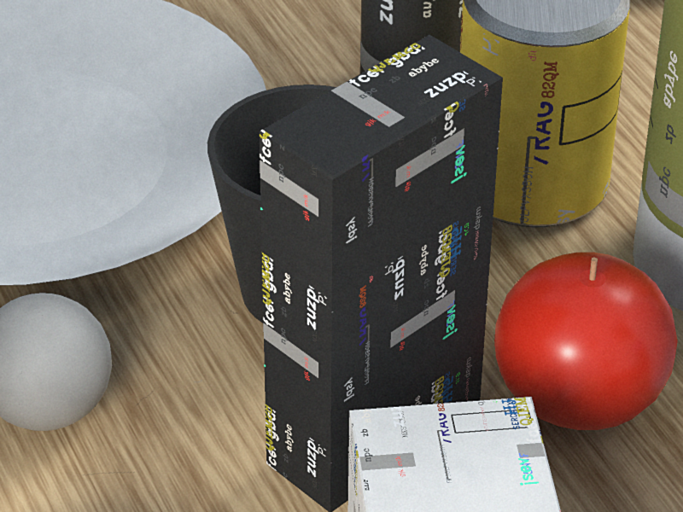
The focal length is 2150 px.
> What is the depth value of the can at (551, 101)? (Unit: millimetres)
947mm.
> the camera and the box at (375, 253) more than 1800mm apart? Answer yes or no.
No.
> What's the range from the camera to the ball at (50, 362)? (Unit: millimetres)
861mm.
